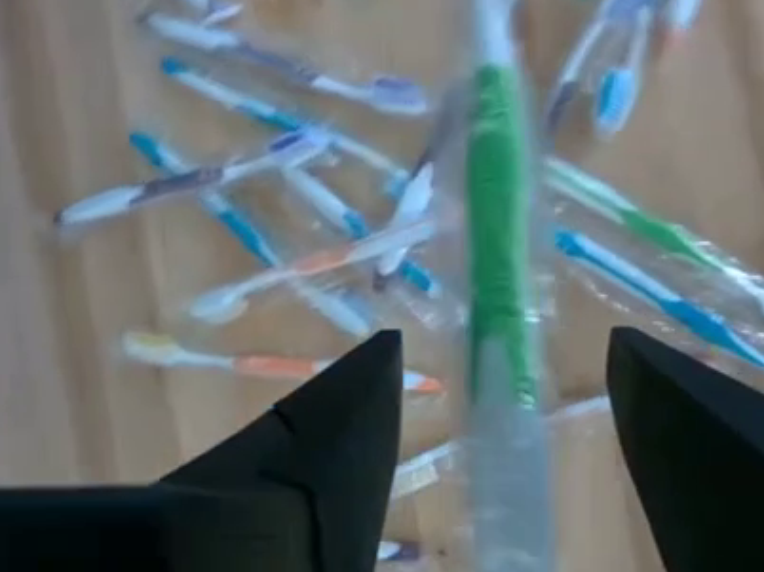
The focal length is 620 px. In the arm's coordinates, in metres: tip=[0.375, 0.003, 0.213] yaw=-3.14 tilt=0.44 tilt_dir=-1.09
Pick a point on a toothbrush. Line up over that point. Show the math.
Toothbrush: pixel (571, 181)
Going straight down, the gripper lands at: (569, 302)
Error right in the image: about 0.001 m
Error up in the image: about 0.062 m
Image right, in the arm's axes = (cos(yaw), sin(yaw)) = (cos(-3.14), sin(-3.14)) = (-1.000, -0.002)
Image up, in the arm's axes = (-sin(yaw), cos(yaw)) = (0.002, -1.000)
Move = error right * image right + error up * image up = 0.001 * (-1.000, -0.002) + 0.062 * (0.002, -1.000) = (-0.001, -0.062) m
Goal = tip + move = (0.375, 0.003) + (-0.001, -0.062) = (0.374, -0.059) m
Distance to move = sqrt((-0.001)^2 + (-0.062)^2) = 0.062 m
Lined up to begin with (within 0.02 m)? 0.062 >= 0.02, so no
